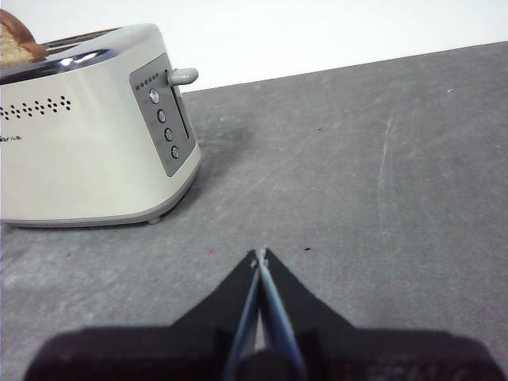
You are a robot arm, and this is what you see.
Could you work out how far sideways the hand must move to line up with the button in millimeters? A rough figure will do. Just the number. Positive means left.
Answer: +106
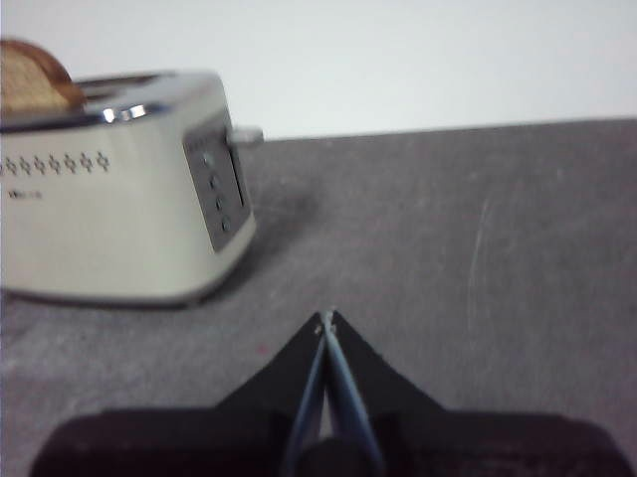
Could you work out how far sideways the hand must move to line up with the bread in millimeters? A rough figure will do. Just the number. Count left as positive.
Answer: +220
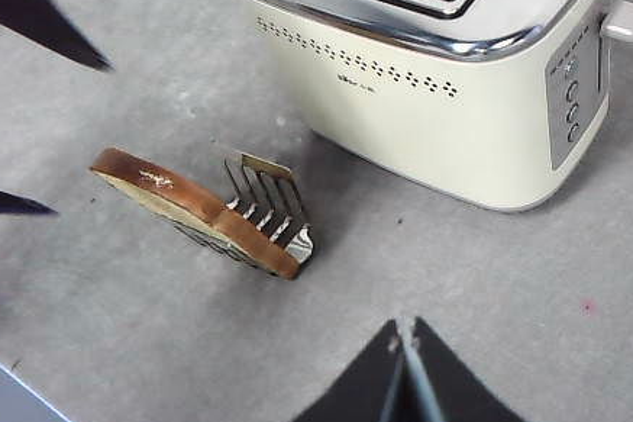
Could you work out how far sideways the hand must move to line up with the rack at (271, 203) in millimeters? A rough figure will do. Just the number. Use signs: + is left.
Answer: +113
